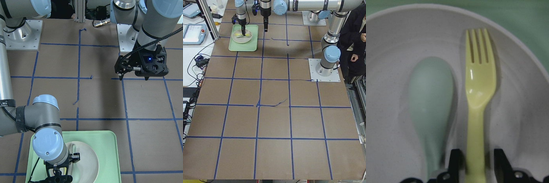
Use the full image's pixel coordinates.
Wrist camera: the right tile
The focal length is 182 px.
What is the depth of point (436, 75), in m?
0.15
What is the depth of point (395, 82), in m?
0.15
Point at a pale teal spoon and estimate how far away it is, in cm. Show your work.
Position in the image: (430, 101)
Edges: (411, 118), (453, 116)
Apparent size = √((453 − 411)² + (118 − 116)²) = 42 px
Physical size ≈ 3.6 cm
Distance from the camera = focal length × physical size / apparent size = 182 × 3.6 / 42 = 15.6 cm
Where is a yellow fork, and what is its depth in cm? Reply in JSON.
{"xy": [479, 90], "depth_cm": 14.0}
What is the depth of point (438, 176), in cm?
11.3
